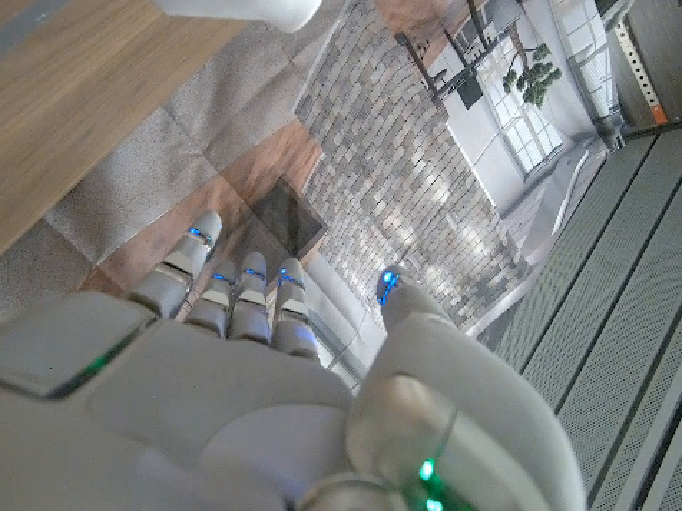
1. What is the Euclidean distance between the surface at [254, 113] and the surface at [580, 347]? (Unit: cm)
Around 157 cm
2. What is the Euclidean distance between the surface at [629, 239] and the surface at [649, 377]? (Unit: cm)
Around 65 cm
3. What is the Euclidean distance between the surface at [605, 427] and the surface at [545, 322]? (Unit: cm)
Around 48 cm
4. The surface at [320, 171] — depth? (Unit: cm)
Around 58 cm
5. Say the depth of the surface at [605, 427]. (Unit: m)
Around 1.20 m
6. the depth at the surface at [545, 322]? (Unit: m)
Around 1.60 m
